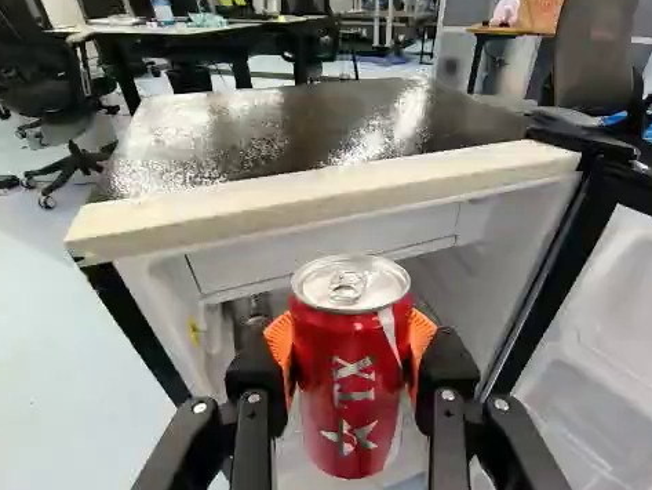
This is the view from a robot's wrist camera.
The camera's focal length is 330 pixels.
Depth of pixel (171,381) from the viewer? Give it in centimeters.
32.2cm
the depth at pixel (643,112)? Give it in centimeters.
120.7cm
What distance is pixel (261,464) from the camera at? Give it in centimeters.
10.0cm
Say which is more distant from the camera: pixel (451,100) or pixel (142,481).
pixel (451,100)
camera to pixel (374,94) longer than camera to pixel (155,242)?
yes
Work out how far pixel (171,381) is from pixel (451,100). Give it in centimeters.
49.7cm
